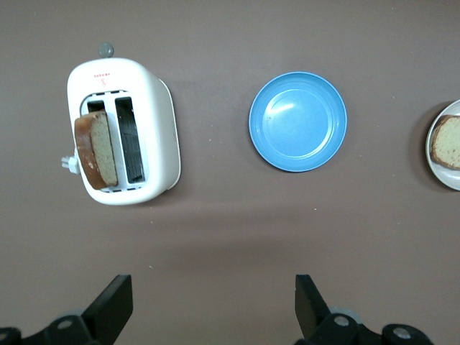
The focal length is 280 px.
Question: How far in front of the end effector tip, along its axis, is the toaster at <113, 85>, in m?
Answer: 0.258 metres

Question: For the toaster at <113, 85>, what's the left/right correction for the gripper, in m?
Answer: left: 0.164 metres

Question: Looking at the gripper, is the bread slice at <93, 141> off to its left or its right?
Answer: left

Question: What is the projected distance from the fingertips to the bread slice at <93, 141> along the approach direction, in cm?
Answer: 20.0 centimetres

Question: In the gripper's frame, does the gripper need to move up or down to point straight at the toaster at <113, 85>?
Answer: up

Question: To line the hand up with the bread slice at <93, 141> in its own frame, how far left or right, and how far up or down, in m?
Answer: left: 0.168 metres, then up: 0.088 metres

